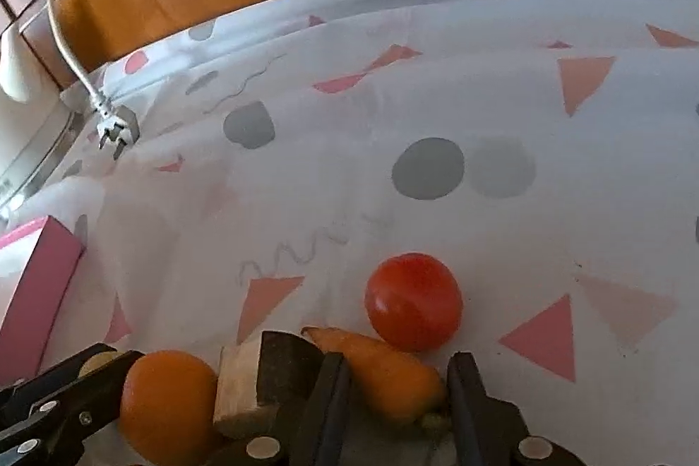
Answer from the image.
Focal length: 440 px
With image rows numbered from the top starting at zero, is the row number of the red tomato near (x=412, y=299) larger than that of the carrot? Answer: No
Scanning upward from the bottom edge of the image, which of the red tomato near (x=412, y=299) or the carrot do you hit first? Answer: The carrot
